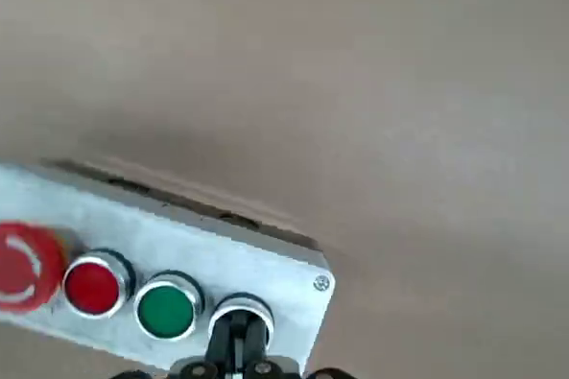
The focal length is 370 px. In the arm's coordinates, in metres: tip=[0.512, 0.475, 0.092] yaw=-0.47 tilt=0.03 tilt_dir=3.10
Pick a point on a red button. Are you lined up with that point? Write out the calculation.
Red button: pixel (15, 260)
Where the gripper would land: (253, 275)
Offset right in the image ≈ -0.090 m
Offset up in the image ≈ 0.034 m
Image right, in the arm's axes = (cos(yaw), sin(yaw)) = (cos(-0.47), sin(-0.47)) = (0.892, -0.453)
Image up, in the arm's axes = (-sin(yaw), cos(yaw)) = (0.453, 0.892)
Move = offset right × image right + offset up × image up = -0.090 × (0.892, -0.453) + 0.034 × (0.453, 0.892) = (-0.065, 0.071) m
Target = tip + move = (0.512, 0.475) + (-0.065, 0.071) = (0.447, 0.546) m
Distance to move = √((-0.065)² + 0.071²) = 0.096 m
Lined up (within 0.02 m)? 0.096 ≥ 0.02, so no
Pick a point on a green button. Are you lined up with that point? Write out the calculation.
Green button: pixel (164, 311)
Where the gripper would land: (253, 275)
Offset right in the image ≈ -0.033 m
Offset up in the image ≈ 0.010 m, ignoring height (the point only appears below the landing spot because of the viewpoint)
Image right, in the arm's axes = (cos(yaw), sin(yaw)) = (cos(-0.47), sin(-0.47)) = (0.892, -0.453)
Image up, in the arm's axes = (-sin(yaw), cos(yaw)) = (0.453, 0.892)
Move = offset right × image right + offset up × image up = -0.033 × (0.892, -0.453) + 0.010 × (0.453, 0.892) = (-0.025, 0.024) m
Target = tip + move = (0.512, 0.475) + (-0.025, 0.024) = (0.487, 0.499) m
Distance to move = √((-0.025)² + 0.024²) = 0.035 m
Lined up (within 0.02 m)? 0.035 ≥ 0.02, so no
